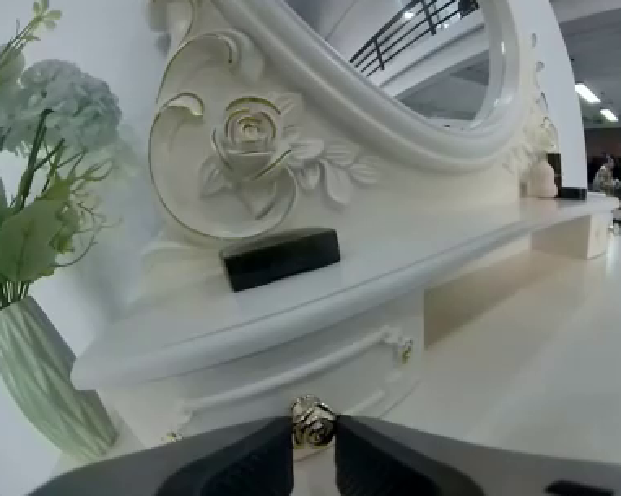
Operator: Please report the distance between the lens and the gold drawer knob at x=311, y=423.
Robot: 8.8 cm
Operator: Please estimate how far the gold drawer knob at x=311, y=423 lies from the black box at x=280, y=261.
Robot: 8.0 cm
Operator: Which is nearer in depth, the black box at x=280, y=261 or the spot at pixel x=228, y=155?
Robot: the black box at x=280, y=261
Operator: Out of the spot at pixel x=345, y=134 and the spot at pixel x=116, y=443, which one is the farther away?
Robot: the spot at pixel x=345, y=134
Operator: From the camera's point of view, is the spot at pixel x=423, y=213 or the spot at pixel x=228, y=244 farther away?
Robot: the spot at pixel x=423, y=213
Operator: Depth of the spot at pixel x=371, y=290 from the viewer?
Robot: 10.1 cm
